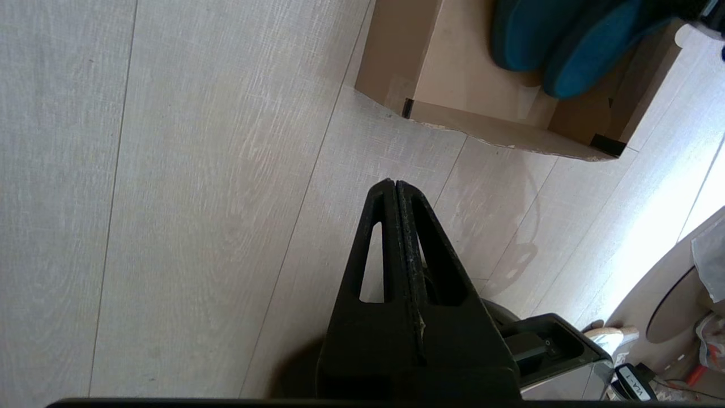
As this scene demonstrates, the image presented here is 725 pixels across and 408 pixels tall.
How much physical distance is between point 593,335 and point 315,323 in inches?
29.64

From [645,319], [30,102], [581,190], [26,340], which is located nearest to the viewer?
[30,102]

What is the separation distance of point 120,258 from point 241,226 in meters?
0.124

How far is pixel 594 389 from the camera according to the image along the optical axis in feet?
1.496

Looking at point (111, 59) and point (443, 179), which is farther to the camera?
point (443, 179)

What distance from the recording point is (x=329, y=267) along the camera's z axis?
0.499 meters

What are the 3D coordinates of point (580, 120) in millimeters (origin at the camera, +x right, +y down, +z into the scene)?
(284, -116, 472)

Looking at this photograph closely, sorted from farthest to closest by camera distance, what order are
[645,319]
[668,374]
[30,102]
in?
[668,374] > [645,319] > [30,102]

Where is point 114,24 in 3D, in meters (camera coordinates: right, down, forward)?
(-0.190, -0.143, 0.280)

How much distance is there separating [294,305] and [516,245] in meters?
0.388

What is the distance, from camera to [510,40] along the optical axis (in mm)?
389

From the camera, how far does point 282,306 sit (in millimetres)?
503

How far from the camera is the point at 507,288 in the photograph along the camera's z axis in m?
0.689

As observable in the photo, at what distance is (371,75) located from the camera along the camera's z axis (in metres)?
0.355

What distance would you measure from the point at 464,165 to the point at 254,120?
0.928ft

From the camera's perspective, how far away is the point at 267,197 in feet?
1.341

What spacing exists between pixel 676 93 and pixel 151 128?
758 mm

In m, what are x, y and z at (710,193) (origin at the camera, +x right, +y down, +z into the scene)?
(0.770, -0.035, 0.801)

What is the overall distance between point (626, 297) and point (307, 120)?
0.945 meters

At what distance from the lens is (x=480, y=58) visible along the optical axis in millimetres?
416

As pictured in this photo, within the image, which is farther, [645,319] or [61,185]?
[645,319]

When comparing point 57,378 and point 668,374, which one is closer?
point 57,378

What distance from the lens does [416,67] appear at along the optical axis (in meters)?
0.293
